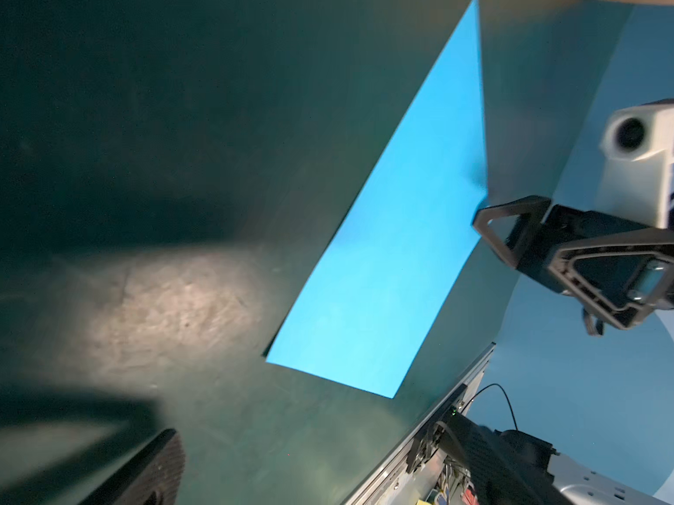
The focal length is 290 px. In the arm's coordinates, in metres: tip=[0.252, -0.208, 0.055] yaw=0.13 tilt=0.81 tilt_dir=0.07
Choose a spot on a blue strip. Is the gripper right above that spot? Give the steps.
Blue strip: at (365, 309)
Spot straight below the gripper: (252, 350)
Offset right in the picture ≈ 0.074 m
Offset up in the picture ≈ -0.022 m (measured in the arm's xy plane; from this camera angle, the point appears above the landing spot)
Picture right, in the arm's axes = (cos(yaw), sin(yaw)) = (cos(0.13), sin(0.13)) = (0.992, 0.130)
Picture up, in the arm's axes = (-sin(yaw), cos(yaw)) = (-0.130, 0.992)
Move = offset right · picture right + offset up · picture up = 0.074 · (0.992, 0.130) + (-0.022) · (-0.130, 0.992) = (0.076, -0.012) m
Goal = tip + move = (0.252, -0.208) + (0.076, -0.012) = (0.328, -0.220) m
Length of the move = √(0.076² + (-0.012)²) = 0.077 m
Lined up (within 0.02 m)? 0.077 ≥ 0.02, so no
